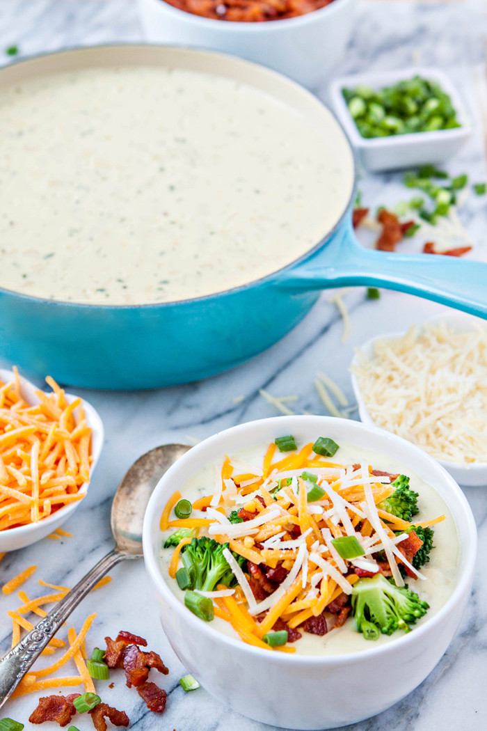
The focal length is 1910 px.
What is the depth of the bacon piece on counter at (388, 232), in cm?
104.0
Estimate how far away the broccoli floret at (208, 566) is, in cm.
77.5
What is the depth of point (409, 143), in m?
1.100
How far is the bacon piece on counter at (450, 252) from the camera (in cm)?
102.6
